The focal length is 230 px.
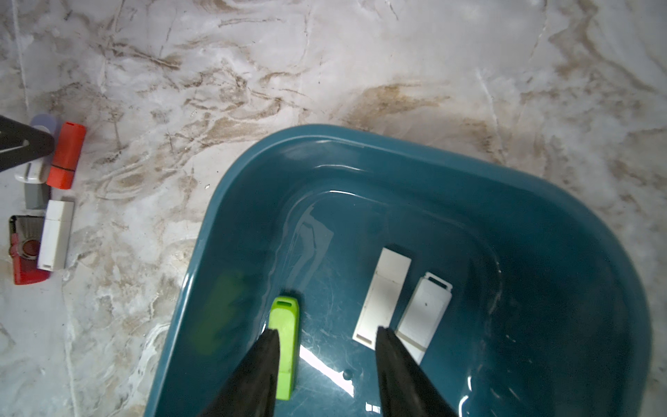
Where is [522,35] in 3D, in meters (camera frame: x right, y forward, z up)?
(0.121, 0.146, 0.100)

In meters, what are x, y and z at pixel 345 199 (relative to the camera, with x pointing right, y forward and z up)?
(0.011, 0.155, 0.005)

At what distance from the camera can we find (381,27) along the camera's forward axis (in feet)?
0.538

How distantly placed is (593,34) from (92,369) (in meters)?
0.415

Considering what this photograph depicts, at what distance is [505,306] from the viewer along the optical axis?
12.9cm

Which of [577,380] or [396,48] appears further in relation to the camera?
[396,48]

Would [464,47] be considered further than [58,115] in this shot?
No

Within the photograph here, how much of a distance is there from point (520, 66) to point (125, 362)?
343mm

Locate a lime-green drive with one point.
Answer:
[285,335]

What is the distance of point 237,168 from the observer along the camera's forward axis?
103 millimetres

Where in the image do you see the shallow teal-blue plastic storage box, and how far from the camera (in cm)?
[361, 144], 9.4 cm

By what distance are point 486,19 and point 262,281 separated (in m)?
0.217

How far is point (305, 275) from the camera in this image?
157 mm

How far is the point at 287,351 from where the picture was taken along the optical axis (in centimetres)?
14.8

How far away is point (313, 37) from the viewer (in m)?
0.173

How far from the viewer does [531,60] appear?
0.473ft

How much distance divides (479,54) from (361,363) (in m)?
0.198

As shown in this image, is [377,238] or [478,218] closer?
[478,218]

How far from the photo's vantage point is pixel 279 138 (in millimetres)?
100
